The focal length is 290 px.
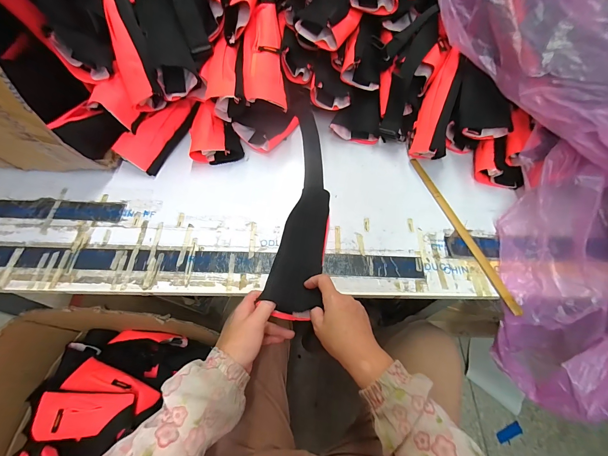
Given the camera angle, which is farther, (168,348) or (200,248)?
(168,348)

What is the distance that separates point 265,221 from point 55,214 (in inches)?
14.98

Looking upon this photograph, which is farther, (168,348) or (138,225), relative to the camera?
(168,348)

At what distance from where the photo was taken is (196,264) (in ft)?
1.603

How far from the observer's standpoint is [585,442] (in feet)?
3.170

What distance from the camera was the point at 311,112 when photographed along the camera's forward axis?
62.8 cm

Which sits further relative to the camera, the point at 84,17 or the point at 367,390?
the point at 84,17

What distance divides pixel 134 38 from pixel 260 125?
26.1cm

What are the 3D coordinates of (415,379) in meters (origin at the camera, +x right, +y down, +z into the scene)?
(0.129, 0.175, 0.331)

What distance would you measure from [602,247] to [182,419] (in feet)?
2.248

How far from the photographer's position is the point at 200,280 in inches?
18.69

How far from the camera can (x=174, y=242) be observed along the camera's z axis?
50.8 cm

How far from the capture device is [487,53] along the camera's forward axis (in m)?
0.469

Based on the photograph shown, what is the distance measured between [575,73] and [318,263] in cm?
44.7

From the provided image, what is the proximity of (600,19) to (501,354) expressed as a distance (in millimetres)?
540

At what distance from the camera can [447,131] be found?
58.1 cm

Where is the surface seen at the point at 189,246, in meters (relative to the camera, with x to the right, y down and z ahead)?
(-0.201, 0.032, 0.504)

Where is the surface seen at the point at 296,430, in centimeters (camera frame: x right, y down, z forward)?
(-2.8, 72.0, 101.8)

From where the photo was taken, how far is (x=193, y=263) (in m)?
0.490

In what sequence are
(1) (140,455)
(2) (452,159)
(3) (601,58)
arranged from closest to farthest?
(1) (140,455), (3) (601,58), (2) (452,159)

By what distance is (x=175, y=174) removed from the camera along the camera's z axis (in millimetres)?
580

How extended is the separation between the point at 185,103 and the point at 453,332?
1068mm

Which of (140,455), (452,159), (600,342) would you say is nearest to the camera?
(140,455)
